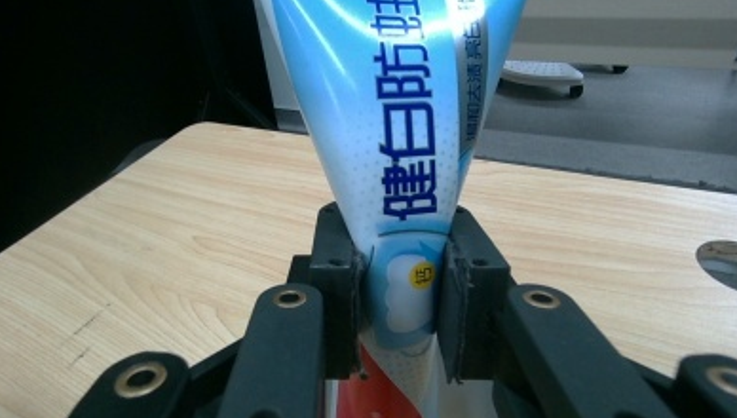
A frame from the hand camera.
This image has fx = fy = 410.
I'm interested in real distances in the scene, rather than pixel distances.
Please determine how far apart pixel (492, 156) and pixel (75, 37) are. Approximately 135.9 cm.
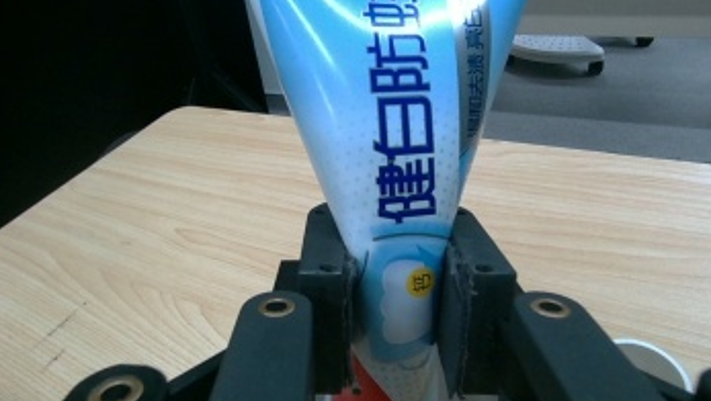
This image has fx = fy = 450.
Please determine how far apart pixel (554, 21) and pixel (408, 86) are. Approximately 142.8 cm.
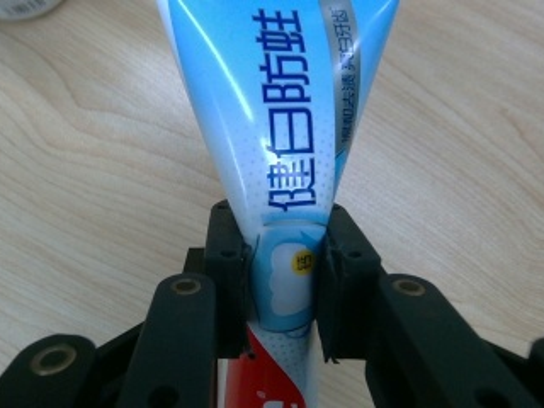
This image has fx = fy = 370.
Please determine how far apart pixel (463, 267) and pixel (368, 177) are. Approximately 6.8 cm.
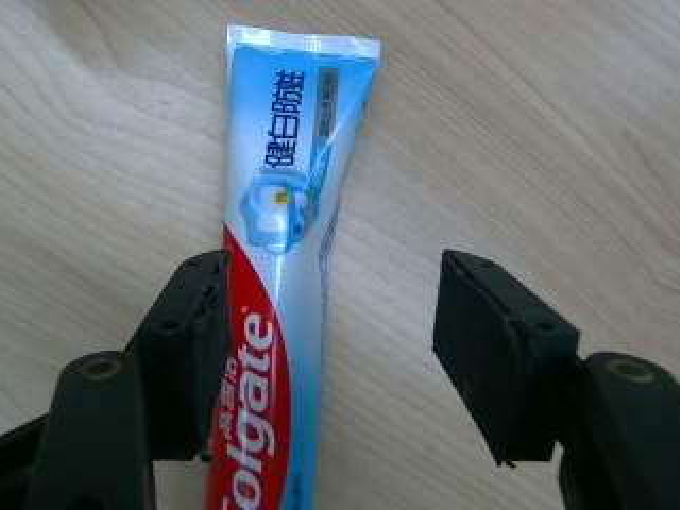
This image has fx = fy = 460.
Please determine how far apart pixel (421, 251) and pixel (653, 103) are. Approximately 12.9 cm.
